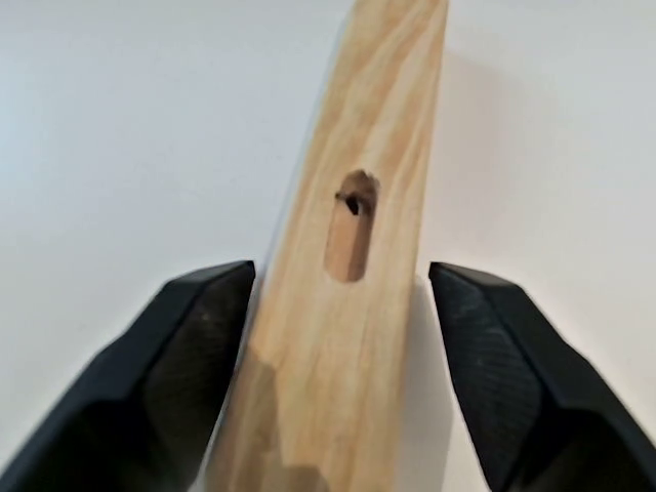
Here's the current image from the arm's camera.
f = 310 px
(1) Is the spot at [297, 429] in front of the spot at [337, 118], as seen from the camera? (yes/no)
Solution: Yes
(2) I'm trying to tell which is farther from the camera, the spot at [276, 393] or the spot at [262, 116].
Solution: The spot at [262, 116]
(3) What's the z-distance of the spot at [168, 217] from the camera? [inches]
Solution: 4.1 inches
